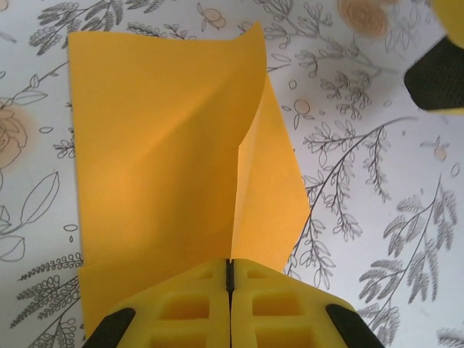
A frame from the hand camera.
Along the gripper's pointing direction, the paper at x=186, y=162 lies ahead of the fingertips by 4.5 cm.
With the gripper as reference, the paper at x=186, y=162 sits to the left.
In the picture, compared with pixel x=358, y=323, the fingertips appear higher.
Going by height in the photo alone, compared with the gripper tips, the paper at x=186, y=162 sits higher.
